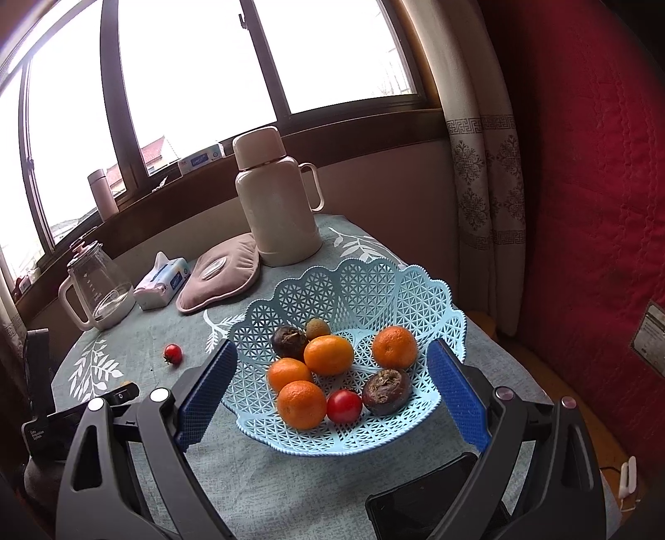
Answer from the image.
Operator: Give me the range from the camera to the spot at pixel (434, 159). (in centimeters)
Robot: 76.6
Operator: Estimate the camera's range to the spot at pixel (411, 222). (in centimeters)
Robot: 83.5
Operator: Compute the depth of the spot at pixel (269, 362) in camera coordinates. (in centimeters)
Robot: 24.6
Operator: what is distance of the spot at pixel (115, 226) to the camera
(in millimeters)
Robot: 550
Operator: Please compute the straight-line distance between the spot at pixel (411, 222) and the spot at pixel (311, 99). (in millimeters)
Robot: 539
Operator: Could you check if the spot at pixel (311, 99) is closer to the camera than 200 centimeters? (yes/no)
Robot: Yes
